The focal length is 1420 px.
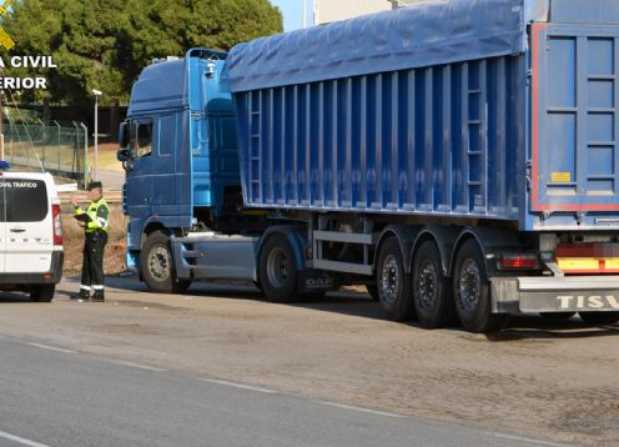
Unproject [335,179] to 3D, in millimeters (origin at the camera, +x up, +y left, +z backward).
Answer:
(608, -351, -19478)

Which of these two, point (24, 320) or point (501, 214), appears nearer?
point (501, 214)

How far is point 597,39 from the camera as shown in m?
15.3

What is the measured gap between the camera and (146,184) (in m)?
24.1

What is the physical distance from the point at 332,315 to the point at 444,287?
333 cm

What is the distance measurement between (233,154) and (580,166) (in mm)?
8845

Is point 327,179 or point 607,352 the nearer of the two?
point 607,352

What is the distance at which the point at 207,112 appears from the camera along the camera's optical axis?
22.9 m

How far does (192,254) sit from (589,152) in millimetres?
9076

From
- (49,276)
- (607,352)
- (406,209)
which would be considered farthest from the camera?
(49,276)

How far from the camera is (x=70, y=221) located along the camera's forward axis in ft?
135

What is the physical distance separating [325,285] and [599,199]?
6.59 metres

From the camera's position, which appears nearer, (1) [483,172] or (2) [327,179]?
(1) [483,172]

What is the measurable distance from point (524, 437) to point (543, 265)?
5780 millimetres

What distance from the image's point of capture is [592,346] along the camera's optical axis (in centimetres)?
1536

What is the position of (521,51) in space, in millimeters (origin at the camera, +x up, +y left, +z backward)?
(1806, -2226, -14973)

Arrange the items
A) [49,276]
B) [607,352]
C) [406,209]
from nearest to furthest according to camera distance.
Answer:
[607,352] → [406,209] → [49,276]

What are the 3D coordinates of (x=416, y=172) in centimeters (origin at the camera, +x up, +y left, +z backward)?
(62, -131, -1740)

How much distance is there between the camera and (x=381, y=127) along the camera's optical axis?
18.2 meters

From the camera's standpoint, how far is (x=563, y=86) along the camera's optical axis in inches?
596

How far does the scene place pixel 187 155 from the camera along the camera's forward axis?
22832mm

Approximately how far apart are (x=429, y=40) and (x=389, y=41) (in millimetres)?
969

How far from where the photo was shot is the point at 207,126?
22930mm
